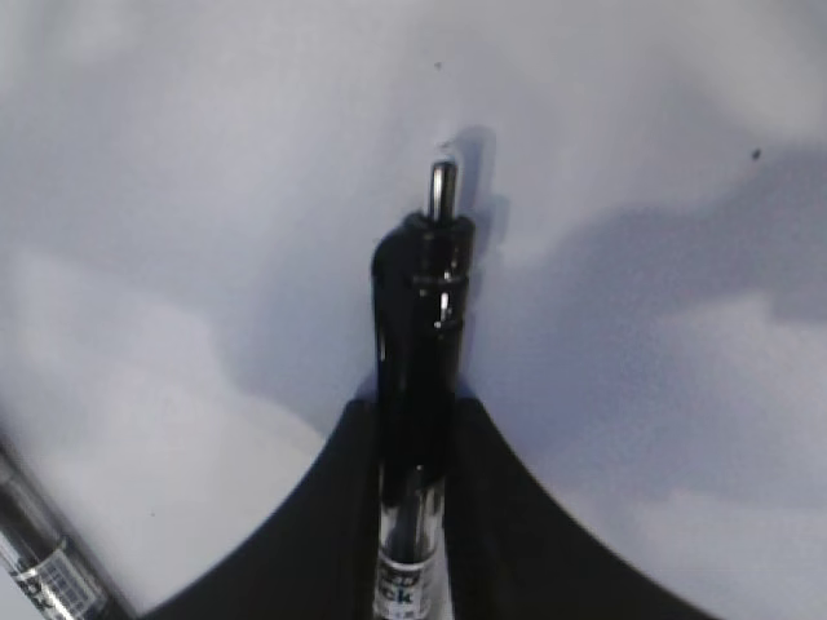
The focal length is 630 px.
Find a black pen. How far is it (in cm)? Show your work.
Location: (420, 268)
Edge pixels: (378, 385), (455, 392)
Size in pixels = √((455 − 378)² + (392 − 385)²) = 77 px
Real size ≈ 1.3 cm
Depth = focal length × real size ÷ size in pixels = 630 × 1.3 ÷ 77 = 10.6 cm
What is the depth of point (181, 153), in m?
0.104
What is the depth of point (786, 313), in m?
0.106
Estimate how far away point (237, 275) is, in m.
0.112
